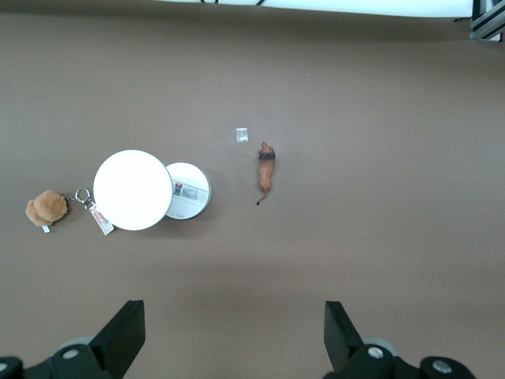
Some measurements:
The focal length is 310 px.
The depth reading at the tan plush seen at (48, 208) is 24.4 inches.
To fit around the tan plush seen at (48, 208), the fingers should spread 3.1 inches.
